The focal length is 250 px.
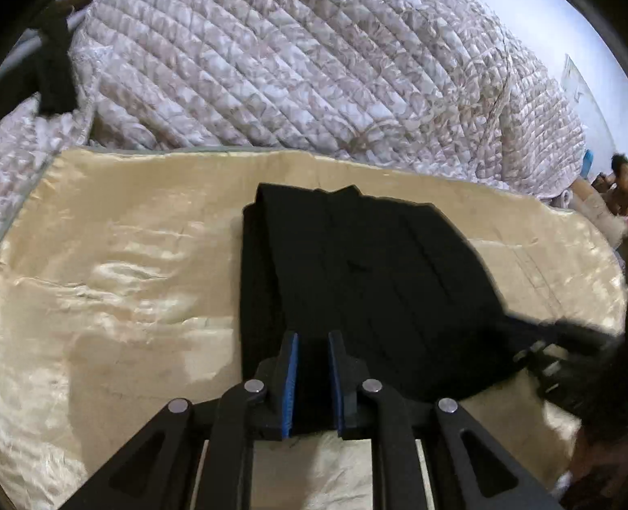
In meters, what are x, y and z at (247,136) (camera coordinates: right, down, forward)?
(-0.100, -0.182, 0.341)

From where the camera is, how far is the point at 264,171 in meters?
0.291

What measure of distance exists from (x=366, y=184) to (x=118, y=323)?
1.007ft

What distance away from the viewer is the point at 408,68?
302mm

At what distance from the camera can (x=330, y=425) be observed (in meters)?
0.102

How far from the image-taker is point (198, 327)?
14.5 centimetres

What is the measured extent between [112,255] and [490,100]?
628 millimetres

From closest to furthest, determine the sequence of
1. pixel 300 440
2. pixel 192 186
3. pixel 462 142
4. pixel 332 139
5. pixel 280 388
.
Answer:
pixel 280 388
pixel 300 440
pixel 192 186
pixel 332 139
pixel 462 142

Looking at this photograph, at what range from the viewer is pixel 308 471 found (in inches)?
3.53

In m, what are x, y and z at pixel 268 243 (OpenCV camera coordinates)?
(-0.031, -0.008, 0.170)

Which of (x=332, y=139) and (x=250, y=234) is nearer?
(x=250, y=234)

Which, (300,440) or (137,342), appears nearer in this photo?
(300,440)

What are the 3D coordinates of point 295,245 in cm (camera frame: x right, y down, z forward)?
(-1.2, -0.7, 16.6)

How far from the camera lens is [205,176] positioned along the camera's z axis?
271mm

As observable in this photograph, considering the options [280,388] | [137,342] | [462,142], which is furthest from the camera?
[462,142]

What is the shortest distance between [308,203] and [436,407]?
0.167 m

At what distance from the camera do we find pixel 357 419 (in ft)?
0.210

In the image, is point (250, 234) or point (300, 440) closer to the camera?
point (300, 440)

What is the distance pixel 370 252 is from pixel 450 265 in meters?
0.070

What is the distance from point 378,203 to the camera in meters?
0.228

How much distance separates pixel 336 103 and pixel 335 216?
0.824ft

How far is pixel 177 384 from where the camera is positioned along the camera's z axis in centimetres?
11.5

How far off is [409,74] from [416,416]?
0.445m
